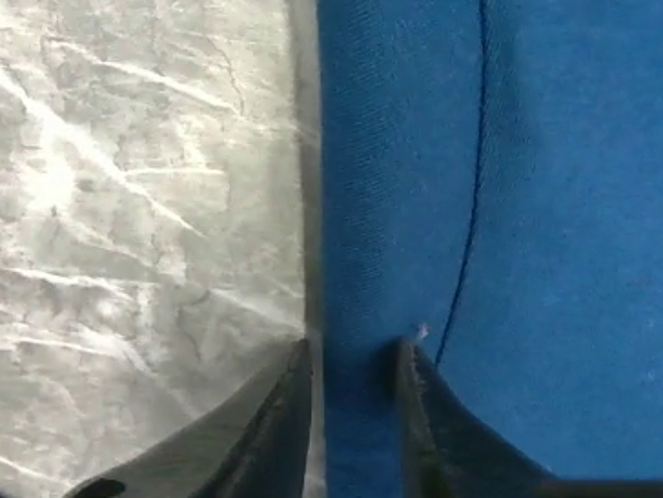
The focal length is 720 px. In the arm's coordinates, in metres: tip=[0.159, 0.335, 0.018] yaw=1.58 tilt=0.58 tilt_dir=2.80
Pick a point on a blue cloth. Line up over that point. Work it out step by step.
Blue cloth: pixel (571, 24)
Where the gripper would land: (350, 359)
Gap right in the image ≈ 0.044 m
Gap up in the image ≈ 0.066 m
Image right, in the arm's axes = (cos(yaw), sin(yaw)) = (cos(1.58), sin(1.58)) = (-0.009, 1.000)
Image up, in the arm's axes = (-sin(yaw), cos(yaw)) = (-1.000, -0.009)
Move = gap right * image right + gap up * image up = 0.044 * (-0.009, 1.000) + 0.066 * (-1.000, -0.009) = (-0.066, 0.043) m
Goal = tip + move = (0.159, 0.335) + (-0.066, 0.043) = (0.093, 0.378) m
Length of the move = sqrt((-0.066)^2 + 0.043^2) = 0.079 m
Lined up already (within 0.02 m)? 0.079 >= 0.02, so no
